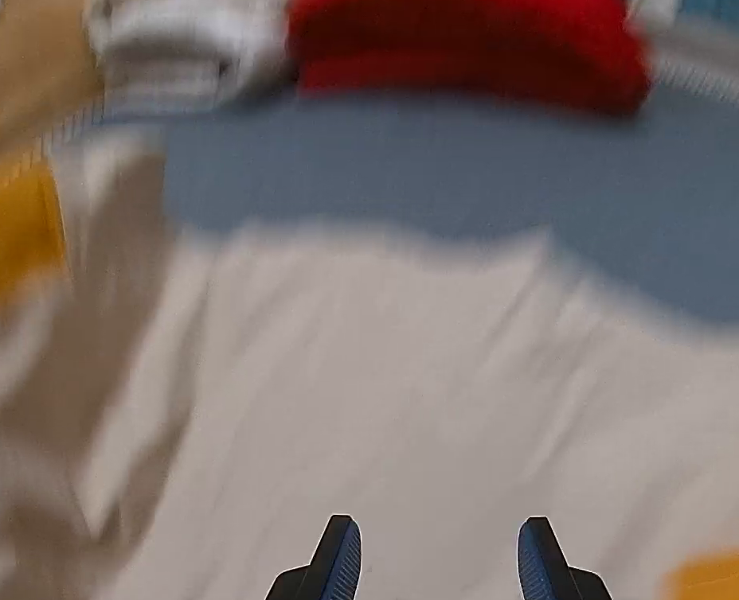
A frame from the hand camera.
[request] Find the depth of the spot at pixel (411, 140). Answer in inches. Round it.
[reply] Around 25 inches
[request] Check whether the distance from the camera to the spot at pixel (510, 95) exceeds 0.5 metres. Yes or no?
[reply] Yes
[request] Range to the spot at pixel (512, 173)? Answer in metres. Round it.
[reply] Around 0.55 metres
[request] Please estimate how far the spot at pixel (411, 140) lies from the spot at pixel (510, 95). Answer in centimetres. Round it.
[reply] Around 21 centimetres
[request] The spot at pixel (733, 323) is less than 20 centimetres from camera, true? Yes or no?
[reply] No
